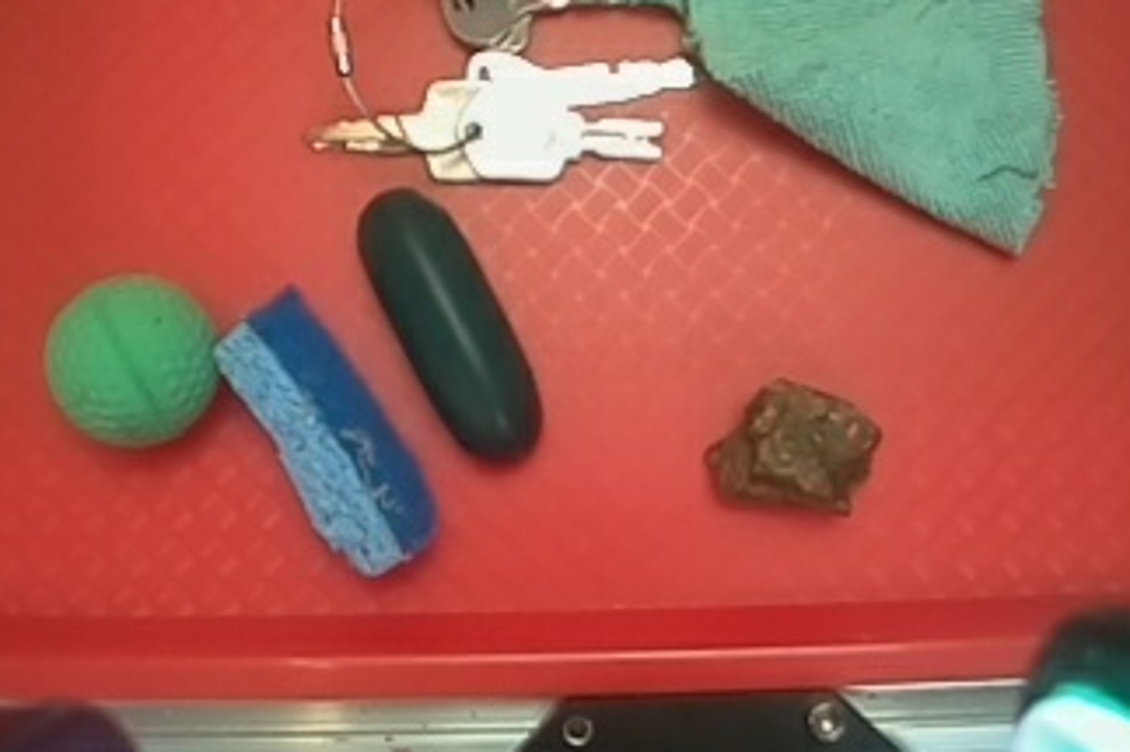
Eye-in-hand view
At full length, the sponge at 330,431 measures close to 0.066 m.
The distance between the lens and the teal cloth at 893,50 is 0.292 m.
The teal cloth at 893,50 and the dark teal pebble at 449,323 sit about 0.132 m from each other.
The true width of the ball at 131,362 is 0.036 m.
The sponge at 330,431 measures 0.025 m across.
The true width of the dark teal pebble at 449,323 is 0.025 m.
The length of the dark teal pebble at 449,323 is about 0.071 m.
